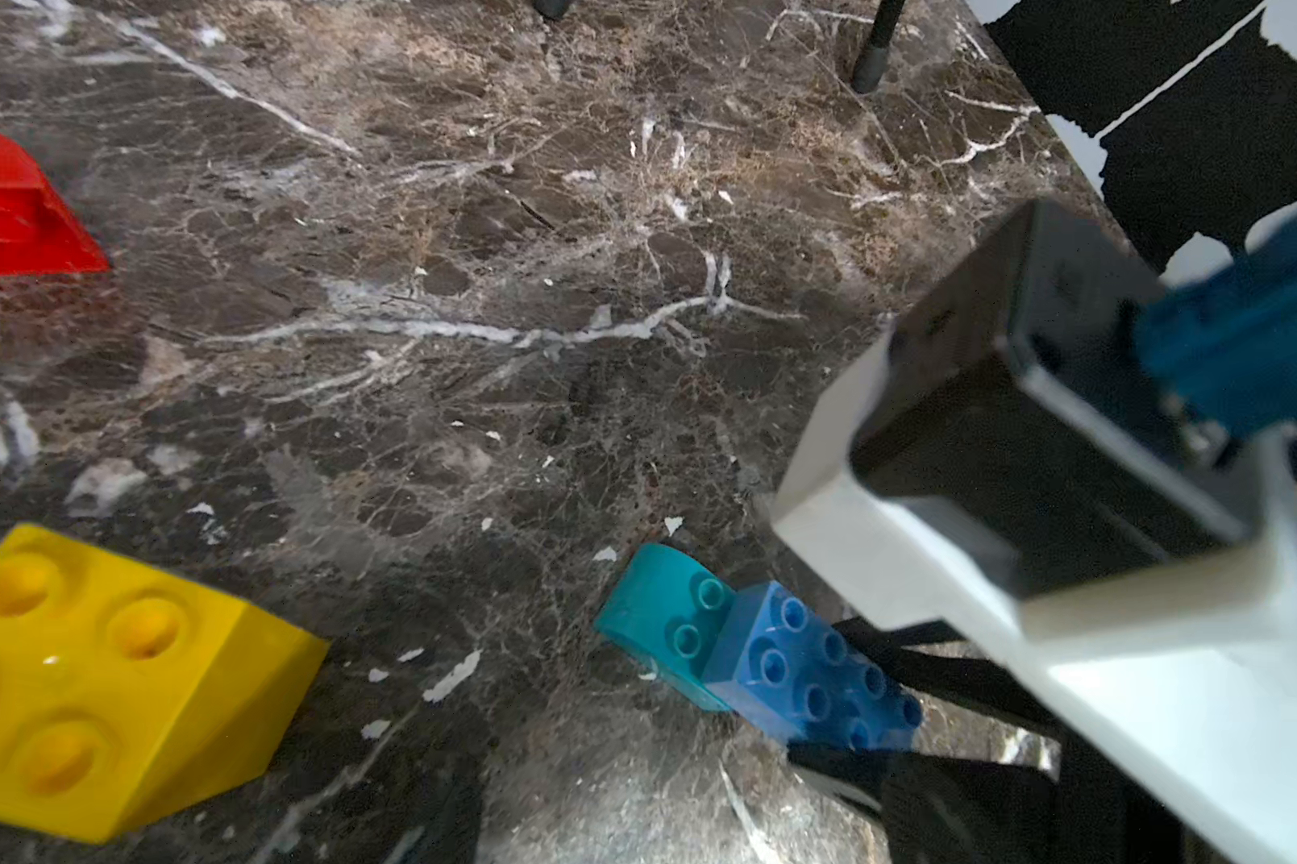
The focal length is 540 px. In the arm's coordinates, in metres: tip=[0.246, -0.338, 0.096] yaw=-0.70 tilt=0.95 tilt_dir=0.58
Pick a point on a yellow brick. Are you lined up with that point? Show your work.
Yellow brick: at (110, 690)
Going straight down, the gripper lands at: (573, 756)
Gap right in the image ≈ -0.082 m
Gap up in the image ≈ 0.012 m
Image right, in the arm's axes = (cos(yaw), sin(yaw)) = (cos(-0.70), sin(-0.70)) = (0.765, -0.644)
Image up, in the arm's axes = (-sin(yaw), cos(yaw)) = (0.644, 0.765)
Move = gap right × image right + gap up × image up = -0.082 × (0.765, -0.644) + 0.012 × (0.644, 0.765) = (-0.055, 0.062) m
New position = tip + move = (0.246, -0.338) + (-0.055, 0.062) = (0.191, -0.276) m
Length of the move = √((-0.055)² + 0.062²) = 0.083 m
Lined up (within 0.02 m)? 0.083 ≥ 0.02, so no
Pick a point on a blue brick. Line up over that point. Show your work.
Blue brick: at (787, 673)
Going straight down, the gripper lands at: (573, 756)
Gap right in the image ≈ 0.047 m
Gap up in the image ≈ 0.020 m
Image right, in the arm's axes = (cos(yaw), sin(yaw)) = (cos(-0.70), sin(-0.70)) = (0.765, -0.644)
Image up, in the arm's axes = (-sin(yaw), cos(yaw)) = (0.644, 0.765)
Move = gap right × image right + gap up × image up = 0.047 × (0.765, -0.644) + 0.020 × (0.644, 0.765) = (0.049, -0.015) m
New position = tip + move = (0.246, -0.338) + (0.049, -0.015) = (0.295, -0.353) m
Length of the move = √(0.049² + (-0.015)²) = 0.051 m
Lined up to begin with (within 0.02 m)? 0.051 ≥ 0.02, so no
